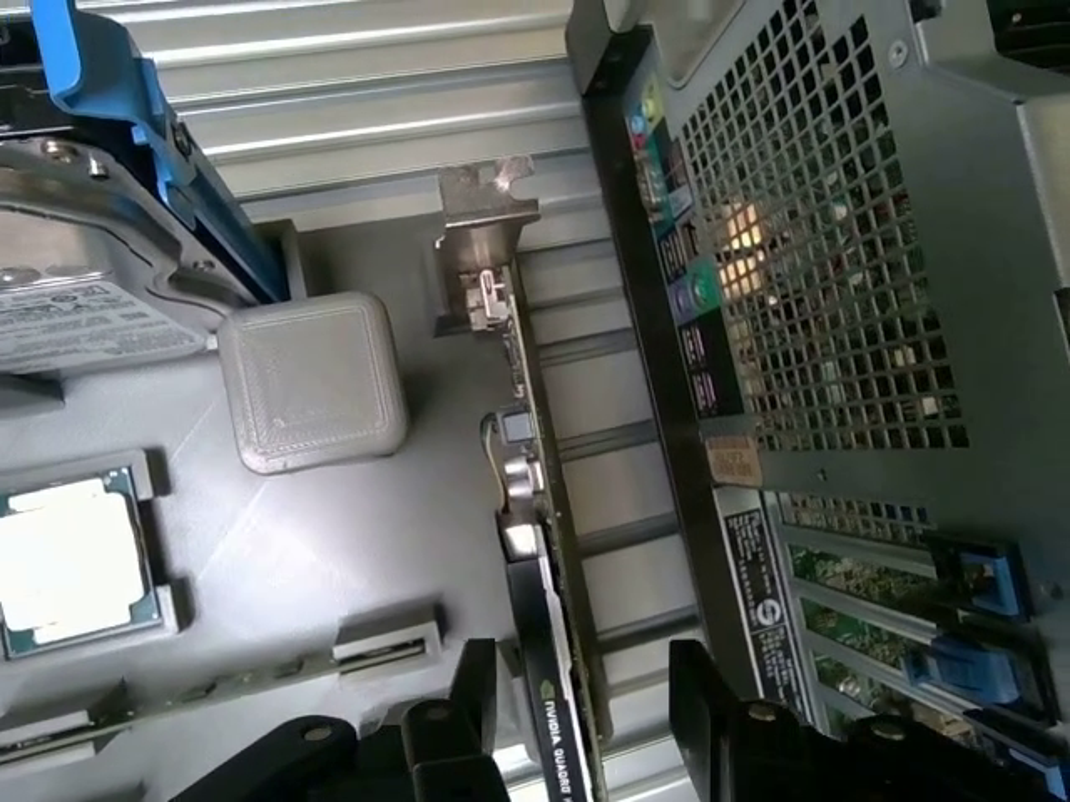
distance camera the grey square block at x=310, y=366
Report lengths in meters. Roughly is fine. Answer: Its depth is about 0.11 meters.
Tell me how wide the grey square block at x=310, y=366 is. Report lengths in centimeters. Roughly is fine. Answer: Looks like 3 centimeters.
